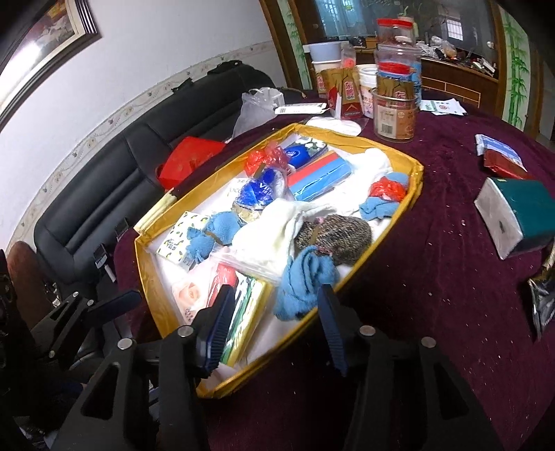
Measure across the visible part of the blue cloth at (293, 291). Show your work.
True size ≈ 6.3 cm
Edges: (274, 313), (326, 255)
Size in the image = sqrt((326 - 274)^2 + (313 - 255)^2) = 78 px
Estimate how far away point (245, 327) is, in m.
0.158
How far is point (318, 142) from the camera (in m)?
0.297
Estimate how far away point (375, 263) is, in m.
0.190
